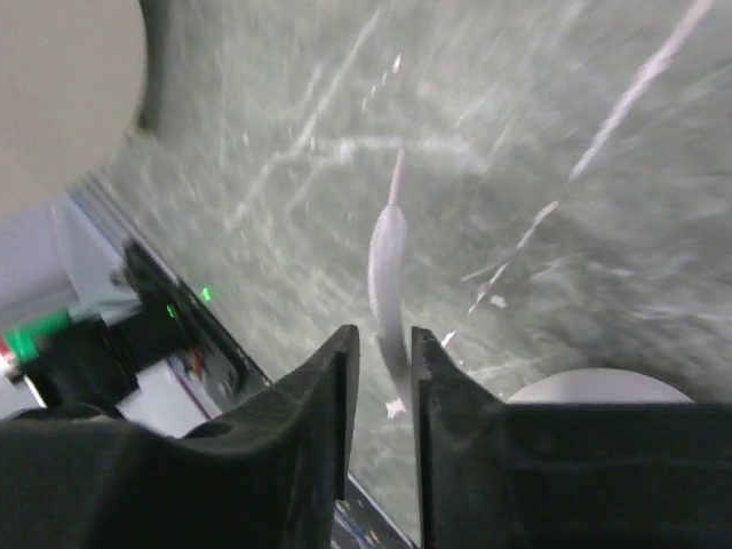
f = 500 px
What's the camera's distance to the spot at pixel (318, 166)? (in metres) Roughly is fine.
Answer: 0.31
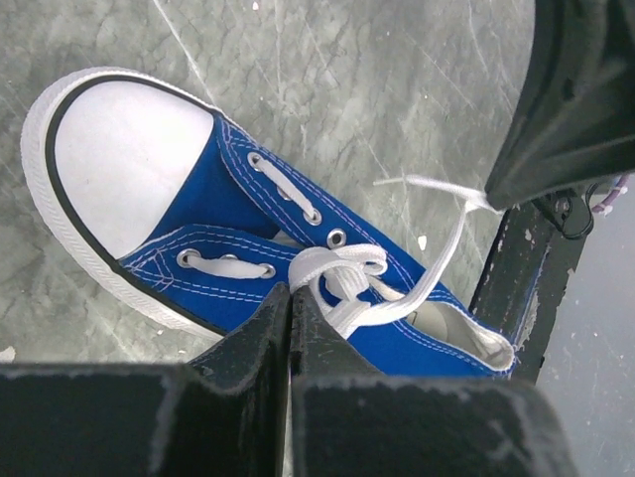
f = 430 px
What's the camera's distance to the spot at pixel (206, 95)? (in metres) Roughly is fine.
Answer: 0.21
